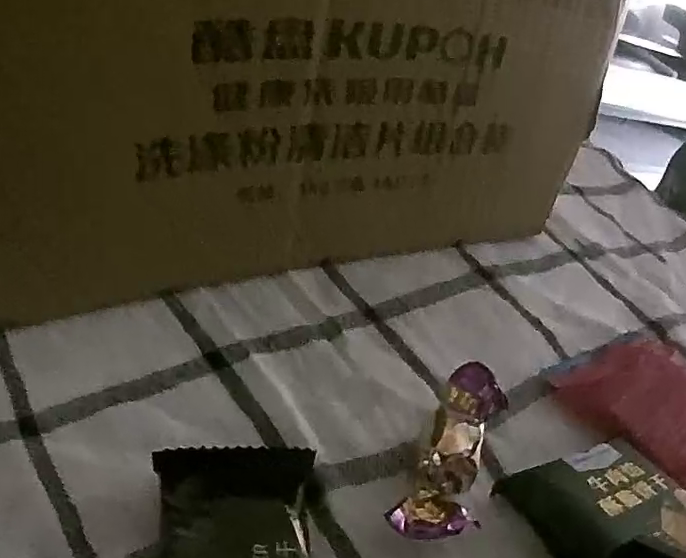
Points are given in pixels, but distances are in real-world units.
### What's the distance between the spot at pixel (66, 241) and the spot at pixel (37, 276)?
It's about 1.5cm.

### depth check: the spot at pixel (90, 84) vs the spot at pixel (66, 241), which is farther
The farther one is the spot at pixel (66, 241).

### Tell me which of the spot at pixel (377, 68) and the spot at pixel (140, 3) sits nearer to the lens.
The spot at pixel (140, 3) is closer to the camera.

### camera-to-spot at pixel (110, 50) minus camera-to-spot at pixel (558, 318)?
My estimate is -9.3cm.

